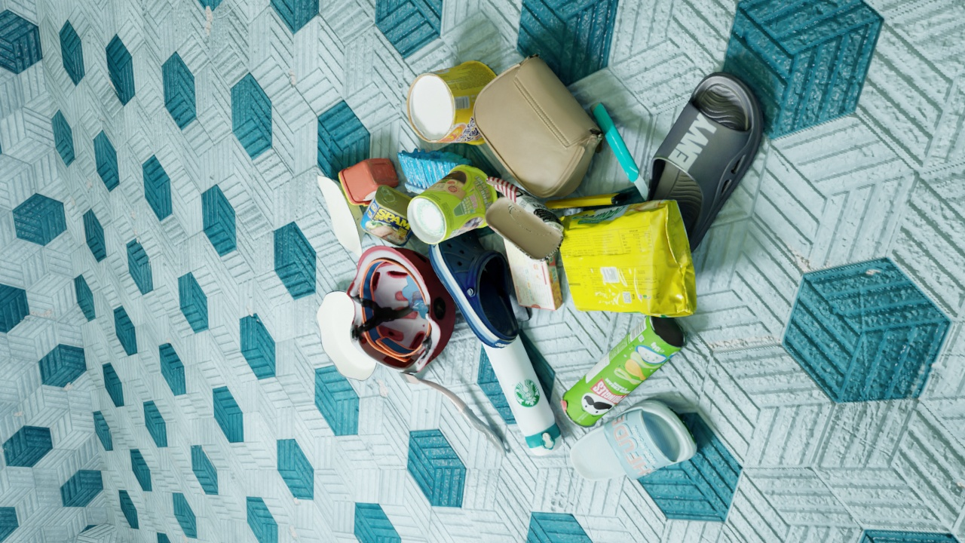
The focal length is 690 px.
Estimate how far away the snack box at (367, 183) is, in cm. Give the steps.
Edges: (344, 192), (395, 168)
Actual size: about 10.8 cm
Apparent size = sqrt((395 - 344)^2 + (192 - 168)^2) = 56 px
Depth = focal length * actual size / apparent size = 690 * 10.8 / 56 = 133.1 cm
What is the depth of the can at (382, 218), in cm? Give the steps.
Edges: (363, 213), (410, 234)
Actual size: about 9.7 cm
Apparent size = sqrt((410 - 363)^2 + (234 - 213)^2) = 51 px
Depth = focal length * actual size / apparent size = 690 * 9.7 / 51 = 131.2 cm
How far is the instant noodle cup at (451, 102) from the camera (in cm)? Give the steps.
Edges: (414, 79), (493, 79)
Actual size: about 12.8 cm
Apparent size = 493 - 414 = 79 px
Depth = focal length * actual size / apparent size = 690 * 12.8 / 79 = 111.8 cm
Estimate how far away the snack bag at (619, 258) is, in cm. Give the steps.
Edges: (561, 260), (692, 260)
Actual size: about 18.6 cm
Apparent size = 692 - 561 = 131 px
Depth = focal length * actual size / apparent size = 690 * 18.6 / 131 = 98.0 cm
